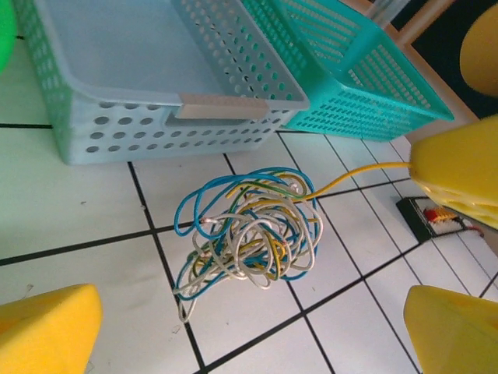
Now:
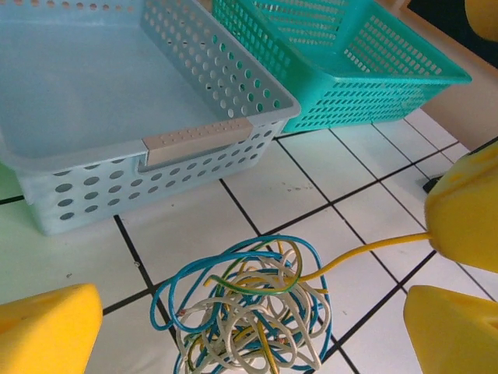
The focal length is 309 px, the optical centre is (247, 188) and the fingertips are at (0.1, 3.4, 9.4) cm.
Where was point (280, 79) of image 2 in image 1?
[294, 76]
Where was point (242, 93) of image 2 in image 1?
[258, 82]
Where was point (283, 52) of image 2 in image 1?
[301, 54]
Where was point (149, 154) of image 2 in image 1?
[182, 107]
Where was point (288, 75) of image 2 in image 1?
[301, 76]
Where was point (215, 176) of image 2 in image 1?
[221, 149]
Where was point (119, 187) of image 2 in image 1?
[143, 134]
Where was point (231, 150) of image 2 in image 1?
[242, 128]
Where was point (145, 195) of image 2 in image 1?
[160, 150]
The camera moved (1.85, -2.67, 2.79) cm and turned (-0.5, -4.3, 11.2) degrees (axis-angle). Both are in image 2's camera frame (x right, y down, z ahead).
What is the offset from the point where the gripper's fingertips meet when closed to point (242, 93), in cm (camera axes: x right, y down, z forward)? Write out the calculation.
In image 1: (258, 82)
Lens distortion: small
With the camera's turn undone = (258, 82) rotated by (0.5, 4.3, -11.2) degrees = (260, 76)
Disparity in x = 260 - 242 = 18 px
Pixels from centre = 260 - 247 = 13 px
Depth = (focal length · move right - pixels from centre · move ahead) / disparity = (309 · 1.85 - 13 · 2.79) / 18 = (571.65 - 36.27) / 18 = 535.38 / 18 = 29.7 cm
Right of the camera = (x - centre x) · depth / focal length = (242 - 247) · 29.7 / 309 = -0.5 cm
Down from the camera = (y - centre y) · depth / focal length = (93 - 188) · 29.7 / 309 = -9.1 cm
From the fingertips = (right, down, depth) - fingertips = (-0.5, -9.1, 29.7) - (0.1, 3.4, 9.4) = (-0.6, -12.5, 20.3) cm
Would the fingertips close on that exact spot? no
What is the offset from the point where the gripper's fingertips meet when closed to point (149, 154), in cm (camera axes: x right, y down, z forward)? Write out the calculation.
In image 1: (182, 107)
Lens distortion: small
With the camera's turn undone = (182, 107) rotated by (0.5, 4.3, -11.2) degrees = (191, 117)
Disparity in x = 191 - 149 = 42 px
Pixels from centre = 191 - 247 = -56 px
Depth = (focal length · move right - pixels from centre · move ahead) / disparity = (309 · 1.85 - (-56) · 2.79) / 42 = (571.65 - (-156.24)) / 42 = 727.89 / 42 = 17.3 cm
Right of the camera = (x - centre x) · depth / focal length = (149 - 247) · 17.3 / 309 = -5.5 cm
Down from the camera = (y - centre y) · depth / focal length = (154 - 188) · 17.3 / 309 = -1.9 cm
From the fingertips = (right, down, depth) - fingertips = (-5.5, -1.9, 17.3) - (0.1, 3.4, 9.4) = (-5.6, -5.3, 7.9) cm
Would the fingertips close on that exact spot? no
